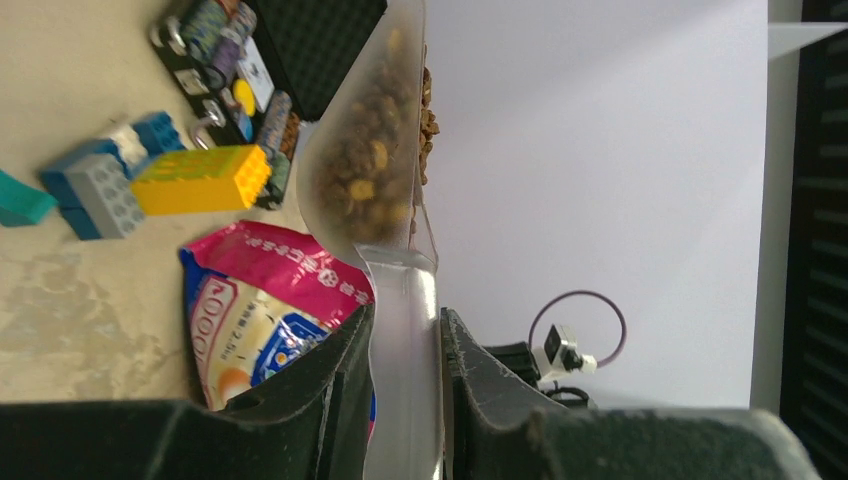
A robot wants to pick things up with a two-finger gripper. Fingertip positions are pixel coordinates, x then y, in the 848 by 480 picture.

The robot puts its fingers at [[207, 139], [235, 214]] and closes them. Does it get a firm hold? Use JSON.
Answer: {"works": true}

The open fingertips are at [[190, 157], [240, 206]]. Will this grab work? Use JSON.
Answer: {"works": true}

